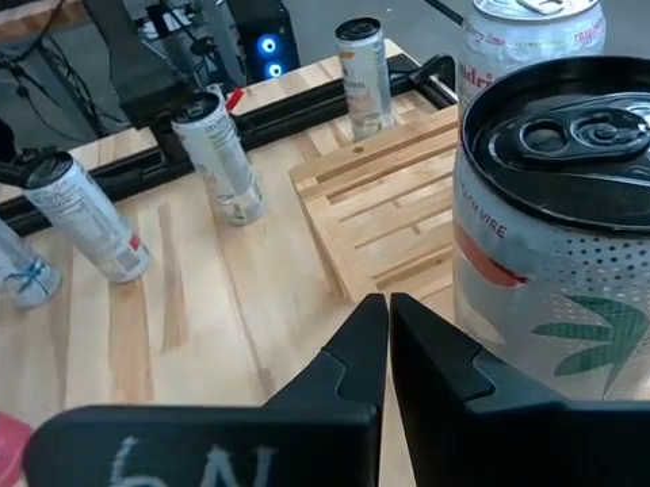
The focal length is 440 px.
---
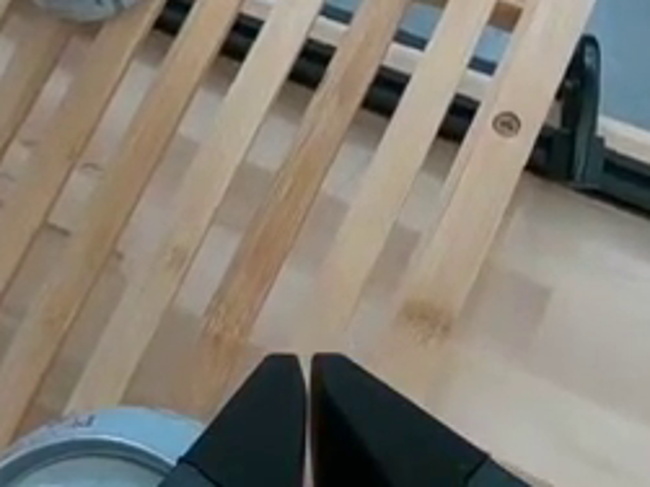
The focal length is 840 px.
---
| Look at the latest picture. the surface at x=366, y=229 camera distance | 27cm |
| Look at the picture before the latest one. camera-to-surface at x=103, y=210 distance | 47cm |
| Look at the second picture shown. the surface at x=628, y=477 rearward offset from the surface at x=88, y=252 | 13cm |
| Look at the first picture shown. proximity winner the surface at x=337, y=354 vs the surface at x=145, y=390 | The surface at x=337, y=354 |
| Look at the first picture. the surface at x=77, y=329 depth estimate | 50cm |
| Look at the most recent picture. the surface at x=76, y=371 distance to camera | 27cm |
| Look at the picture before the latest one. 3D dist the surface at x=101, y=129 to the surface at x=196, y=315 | 147cm |
